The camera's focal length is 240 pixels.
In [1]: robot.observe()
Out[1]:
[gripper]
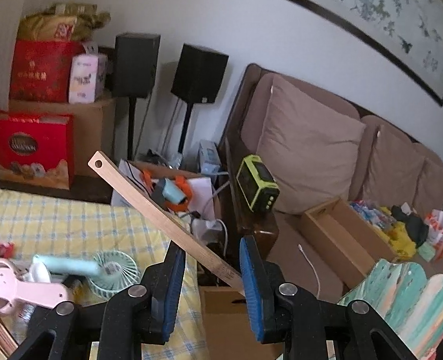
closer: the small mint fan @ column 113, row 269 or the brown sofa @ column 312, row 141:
The small mint fan
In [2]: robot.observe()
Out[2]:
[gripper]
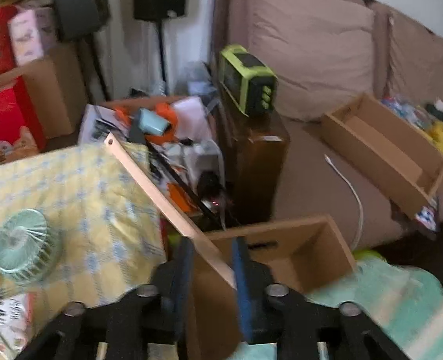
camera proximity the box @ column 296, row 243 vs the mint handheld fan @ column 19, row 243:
The mint handheld fan
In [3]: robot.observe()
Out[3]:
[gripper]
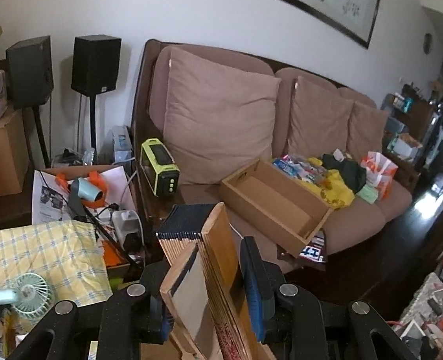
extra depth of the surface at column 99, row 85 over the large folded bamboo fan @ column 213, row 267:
69.7 centimeters
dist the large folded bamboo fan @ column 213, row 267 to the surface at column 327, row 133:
138.4 centimeters
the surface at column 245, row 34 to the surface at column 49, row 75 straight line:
95.3 centimeters
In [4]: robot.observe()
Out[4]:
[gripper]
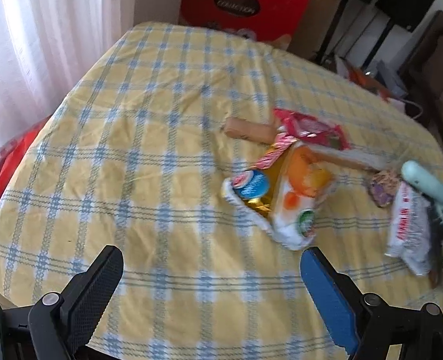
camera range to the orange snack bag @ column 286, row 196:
15.2 centimeters
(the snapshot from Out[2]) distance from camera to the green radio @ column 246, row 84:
37.6 centimeters
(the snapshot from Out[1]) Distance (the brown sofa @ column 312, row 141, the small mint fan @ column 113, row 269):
86.0 centimeters
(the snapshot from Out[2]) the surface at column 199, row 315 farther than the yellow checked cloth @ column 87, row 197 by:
9.5 centimeters
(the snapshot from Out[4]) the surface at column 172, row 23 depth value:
44.1 centimeters
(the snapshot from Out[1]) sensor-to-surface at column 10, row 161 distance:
56.6 centimeters
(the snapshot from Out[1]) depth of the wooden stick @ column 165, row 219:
10.8 centimeters
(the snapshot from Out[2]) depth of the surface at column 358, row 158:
56.2 centimeters
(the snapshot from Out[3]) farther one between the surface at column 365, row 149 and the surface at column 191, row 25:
The surface at column 365, row 149
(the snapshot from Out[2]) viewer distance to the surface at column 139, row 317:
6.4 centimeters
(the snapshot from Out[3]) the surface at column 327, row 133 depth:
129.7 centimeters
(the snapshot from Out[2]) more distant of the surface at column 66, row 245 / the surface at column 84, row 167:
The surface at column 84, row 167
